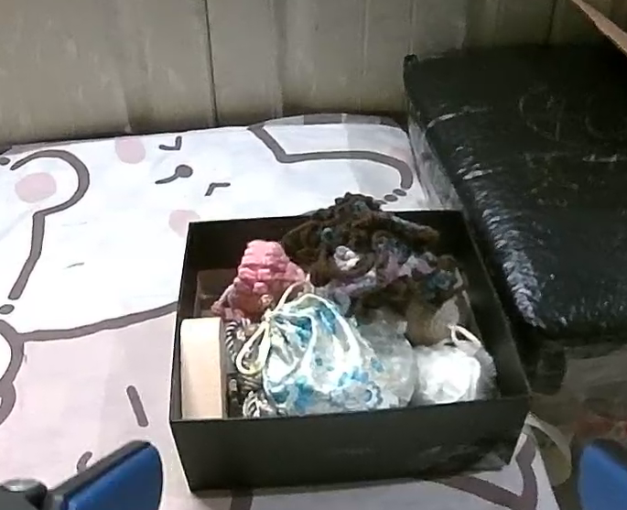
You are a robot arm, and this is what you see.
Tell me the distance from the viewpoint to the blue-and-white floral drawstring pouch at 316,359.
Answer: 14.6 inches.
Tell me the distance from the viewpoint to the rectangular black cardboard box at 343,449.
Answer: 14.2 inches.
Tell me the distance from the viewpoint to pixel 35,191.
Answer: 24.2 inches.
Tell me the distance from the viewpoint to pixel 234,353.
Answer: 17.1 inches.
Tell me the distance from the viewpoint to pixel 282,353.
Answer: 15.4 inches.
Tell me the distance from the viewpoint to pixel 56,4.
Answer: 23.0 inches.
